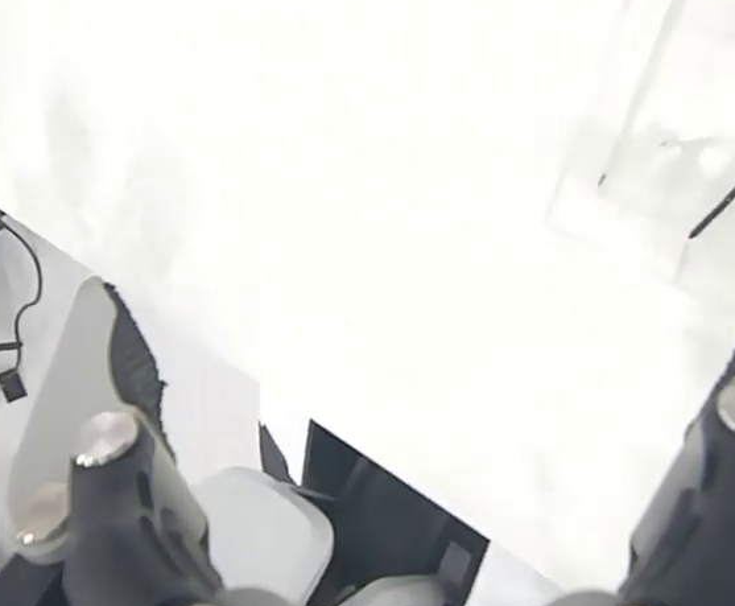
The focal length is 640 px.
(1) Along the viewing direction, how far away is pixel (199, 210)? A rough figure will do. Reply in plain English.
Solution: Pixel (199, 210) sits about 36 centimeters away.
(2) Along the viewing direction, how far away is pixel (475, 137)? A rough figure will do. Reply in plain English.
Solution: Pixel (475, 137) sits about 23 centimeters away.
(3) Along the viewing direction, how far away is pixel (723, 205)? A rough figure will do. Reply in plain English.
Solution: Pixel (723, 205) sits about 17 centimeters away.
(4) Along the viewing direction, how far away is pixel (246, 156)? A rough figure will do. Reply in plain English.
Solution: Pixel (246, 156) sits about 32 centimeters away.
